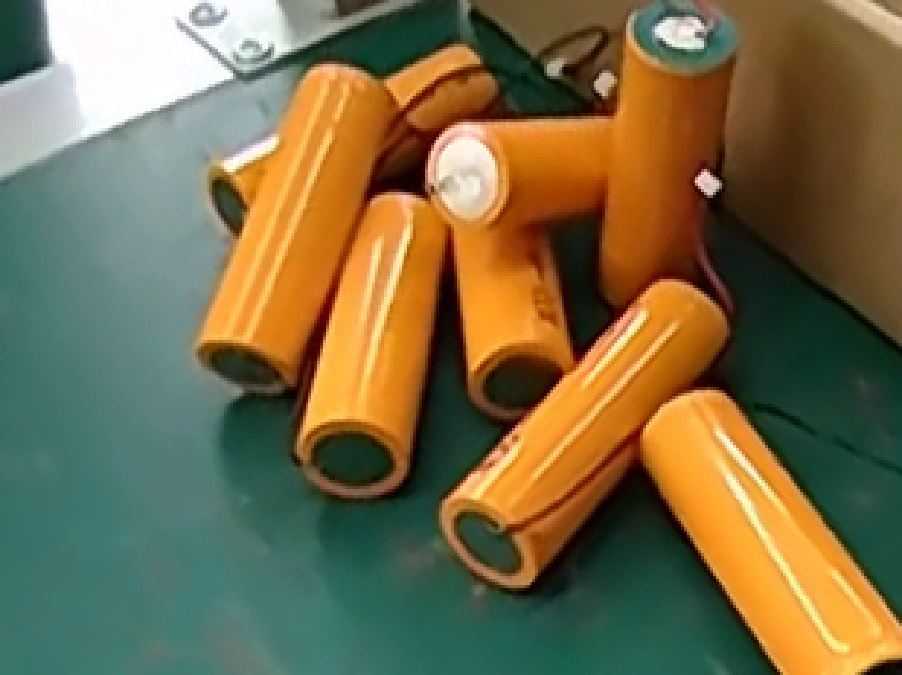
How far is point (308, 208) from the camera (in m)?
0.38
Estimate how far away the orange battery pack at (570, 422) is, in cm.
35.4
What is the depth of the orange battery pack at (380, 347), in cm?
37.8
